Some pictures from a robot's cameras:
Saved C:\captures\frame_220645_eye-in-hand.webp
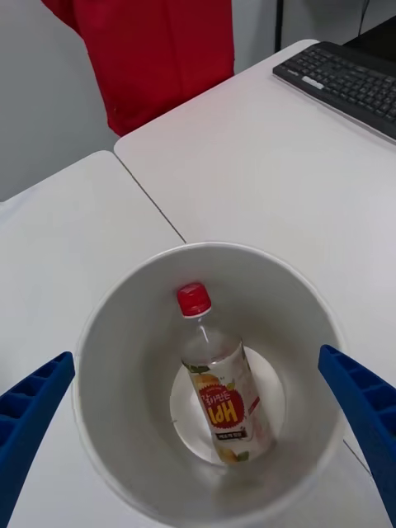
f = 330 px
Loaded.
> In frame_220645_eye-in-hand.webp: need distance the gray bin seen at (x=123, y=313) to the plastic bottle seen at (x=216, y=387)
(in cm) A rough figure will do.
The distance is about 12 cm.
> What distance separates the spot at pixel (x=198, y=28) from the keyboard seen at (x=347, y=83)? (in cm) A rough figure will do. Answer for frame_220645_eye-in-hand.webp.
They're about 36 cm apart.
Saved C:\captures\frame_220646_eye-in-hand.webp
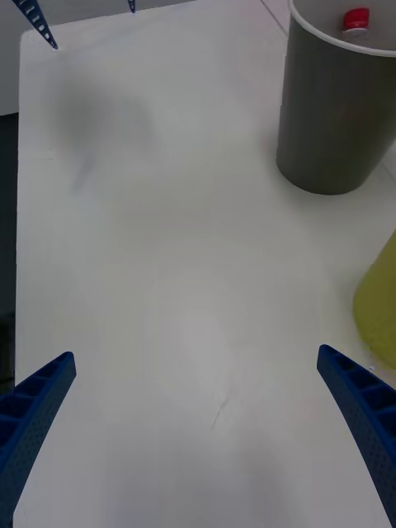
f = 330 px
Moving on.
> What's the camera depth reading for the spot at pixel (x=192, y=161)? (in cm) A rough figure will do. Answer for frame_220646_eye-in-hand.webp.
Maybe 55 cm.
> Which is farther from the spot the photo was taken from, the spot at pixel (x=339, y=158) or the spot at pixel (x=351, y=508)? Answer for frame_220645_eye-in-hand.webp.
That's the spot at pixel (x=339, y=158).
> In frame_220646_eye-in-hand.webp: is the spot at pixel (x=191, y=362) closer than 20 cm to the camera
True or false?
False
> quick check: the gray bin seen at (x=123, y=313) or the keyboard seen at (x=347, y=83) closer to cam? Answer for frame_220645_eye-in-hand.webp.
The gray bin is closer to the camera.
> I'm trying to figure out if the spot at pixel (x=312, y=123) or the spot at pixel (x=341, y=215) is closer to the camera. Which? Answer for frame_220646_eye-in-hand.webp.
That would be the spot at pixel (x=312, y=123).
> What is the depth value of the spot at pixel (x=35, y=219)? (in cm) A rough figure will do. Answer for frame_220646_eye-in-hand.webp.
49 cm or so.
